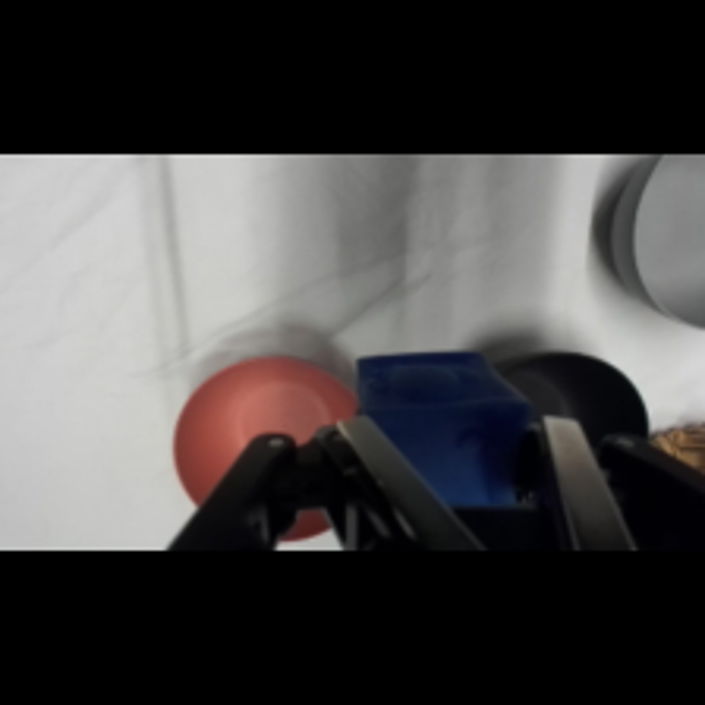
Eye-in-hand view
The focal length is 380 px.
[request] does the camera sit more than 2 inches from the blue cube at (442, 426)
Return a boolean.
[reply] true
[request] The blue cube at (442, 426) and pixel (681, 332): distance?
[reply] Close to 15.5 inches.
[request] Need depth of pixel (284, 297) from the camera.
[reply] Pixel (284, 297) sits about 14.0 inches away.
[request] Estimate depth: pixel (259, 347).
[reply] 14.4 inches or so.
[request] Please identify which of pixel (177, 448) and pixel (140, 511) is nearest the camera.
[reply] Looks like pixel (177, 448).
[request] From the camera, how far is pixel (464, 448)?
[reply] 4.9 inches or so.
